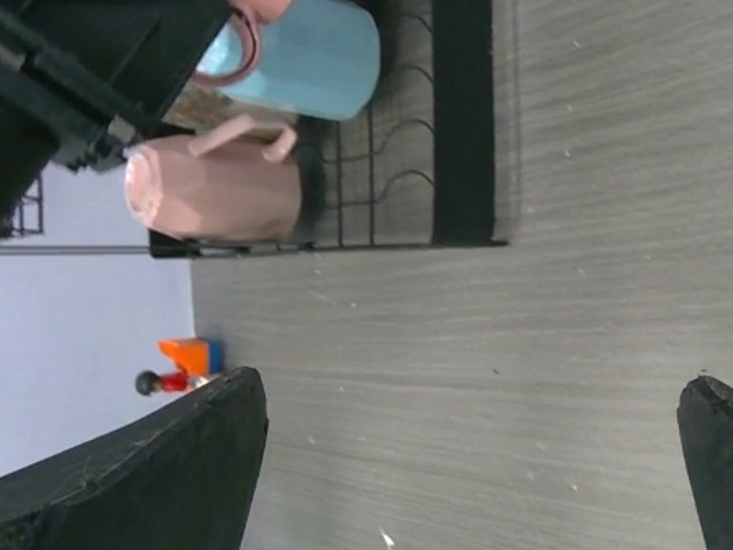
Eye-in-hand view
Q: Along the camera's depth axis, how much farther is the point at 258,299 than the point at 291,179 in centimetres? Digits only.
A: 11.8
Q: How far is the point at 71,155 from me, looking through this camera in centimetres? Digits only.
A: 32.8
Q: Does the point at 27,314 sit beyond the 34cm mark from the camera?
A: yes
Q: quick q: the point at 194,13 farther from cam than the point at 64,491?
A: yes
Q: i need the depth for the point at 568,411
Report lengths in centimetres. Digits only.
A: 41.6
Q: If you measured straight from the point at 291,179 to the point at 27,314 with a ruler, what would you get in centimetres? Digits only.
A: 36.8
